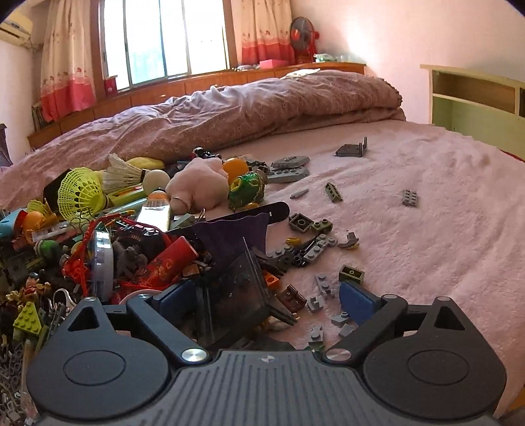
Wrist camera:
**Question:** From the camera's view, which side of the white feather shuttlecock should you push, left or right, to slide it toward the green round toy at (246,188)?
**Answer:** Left.

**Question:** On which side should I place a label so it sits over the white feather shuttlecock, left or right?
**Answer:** Left.

